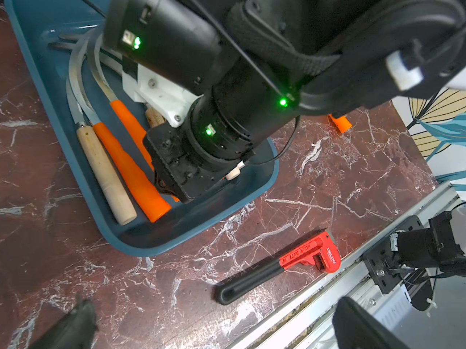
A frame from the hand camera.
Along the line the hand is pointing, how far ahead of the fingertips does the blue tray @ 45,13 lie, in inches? Roughly 12.5 inches
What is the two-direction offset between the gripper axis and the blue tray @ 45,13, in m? 0.227 meters to the left, 0.118 meters up
